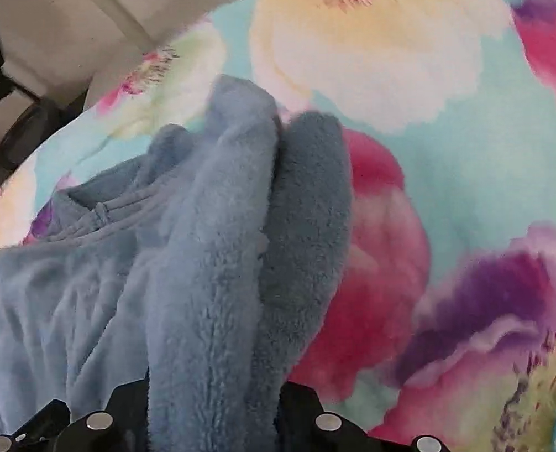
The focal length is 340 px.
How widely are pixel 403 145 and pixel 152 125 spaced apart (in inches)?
8.04

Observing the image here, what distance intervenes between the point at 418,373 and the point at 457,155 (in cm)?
12.0

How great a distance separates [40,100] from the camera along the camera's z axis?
2.003 ft

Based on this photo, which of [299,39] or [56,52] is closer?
[299,39]

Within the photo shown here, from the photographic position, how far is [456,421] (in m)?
0.123

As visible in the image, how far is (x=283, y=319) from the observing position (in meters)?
0.091

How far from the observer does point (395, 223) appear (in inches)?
7.03

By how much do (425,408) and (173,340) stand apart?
12.6cm

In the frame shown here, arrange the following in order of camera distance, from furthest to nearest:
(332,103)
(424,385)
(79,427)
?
(332,103) → (424,385) → (79,427)

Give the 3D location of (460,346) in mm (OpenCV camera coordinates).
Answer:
(90, 53, 139)

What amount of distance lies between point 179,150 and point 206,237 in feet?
0.528

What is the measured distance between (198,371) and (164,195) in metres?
0.167

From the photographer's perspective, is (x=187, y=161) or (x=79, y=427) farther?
(x=187, y=161)

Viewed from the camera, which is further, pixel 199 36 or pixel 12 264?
pixel 199 36

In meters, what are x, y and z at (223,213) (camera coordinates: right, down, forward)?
(-0.014, -0.003, 0.087)

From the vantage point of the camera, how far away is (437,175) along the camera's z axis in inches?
6.99

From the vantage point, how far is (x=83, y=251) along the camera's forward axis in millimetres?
231

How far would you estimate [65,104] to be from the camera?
700 millimetres

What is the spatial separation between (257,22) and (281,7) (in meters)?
0.026

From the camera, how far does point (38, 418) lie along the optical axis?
0.127 meters

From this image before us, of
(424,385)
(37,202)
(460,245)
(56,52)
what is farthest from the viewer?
(56,52)

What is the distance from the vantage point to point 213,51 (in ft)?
0.882

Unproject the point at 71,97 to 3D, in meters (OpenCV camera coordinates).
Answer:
(-0.491, -0.342, 0.692)
